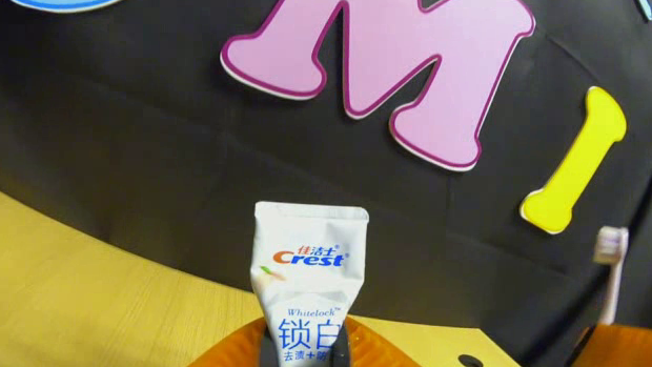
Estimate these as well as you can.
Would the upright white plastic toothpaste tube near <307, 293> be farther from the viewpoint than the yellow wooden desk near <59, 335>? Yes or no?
no
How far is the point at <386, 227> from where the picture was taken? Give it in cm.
approximately 45.7 cm
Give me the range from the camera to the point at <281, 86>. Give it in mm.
approximately 352 mm
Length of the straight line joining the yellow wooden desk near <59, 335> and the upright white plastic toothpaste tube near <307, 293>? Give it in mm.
approximately 301 mm
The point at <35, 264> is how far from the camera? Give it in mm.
approximately 293 mm
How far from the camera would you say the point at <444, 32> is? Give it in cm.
approximately 36.0 cm
